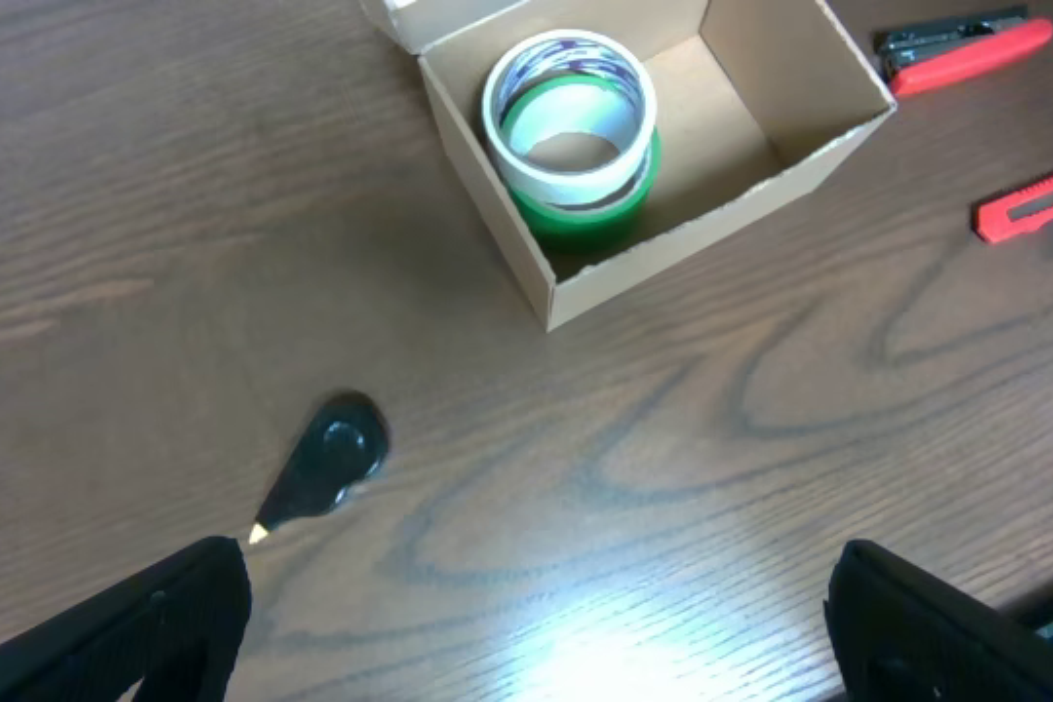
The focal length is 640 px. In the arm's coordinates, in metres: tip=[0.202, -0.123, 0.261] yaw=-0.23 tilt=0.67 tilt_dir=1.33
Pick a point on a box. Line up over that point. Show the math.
Box: pixel (773, 94)
Where the gripper would land: (523, 511)
Offset right in the picture ~ 0.146 m
Offset up in the picture ~ 0.245 m
Picture right, in the arm's axes = (cos(yaw), sin(yaw)) = (cos(-0.23), sin(-0.23)) = (0.974, -0.228)
Picture up, in the arm's axes = (-sin(yaw), cos(yaw)) = (0.228, 0.974)
Move = offset right * picture right + offset up * picture up = 0.146 * (0.974, -0.228) + 0.245 * (0.228, 0.974) = (0.198, 0.205) m
New position = tip + move = (0.202, -0.123) + (0.198, 0.205) = (0.400, 0.082) m
Distance to move = sqrt(0.198**2 + 0.205**2) = 0.285 m
Lined up before the move (within 0.02 m)? 0.285 >= 0.02, so no
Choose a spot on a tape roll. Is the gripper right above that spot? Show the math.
Tape roll: pixel (560, 51)
Where the gripper would land: (523, 511)
Offset right in the picture ~ 0.016 m
Offset up in the picture ~ 0.240 m
Picture right, in the arm's axes = (cos(yaw), sin(yaw)) = (cos(-0.23), sin(-0.23)) = (0.974, -0.228)
Picture up, in the arm's axes = (-sin(yaw), cos(yaw)) = (0.228, 0.974)
Move = offset right * picture right + offset up * picture up = 0.016 * (0.974, -0.228) + 0.240 * (0.228, 0.974) = (0.070, 0.230) m
New position = tip + move = (0.202, -0.123) + (0.070, 0.230) = (0.272, 0.107) m
Distance to move = sqrt(0.070**2 + 0.230**2) = 0.240 m
Lined up (within 0.02 m)? 0.240 >= 0.02, so no
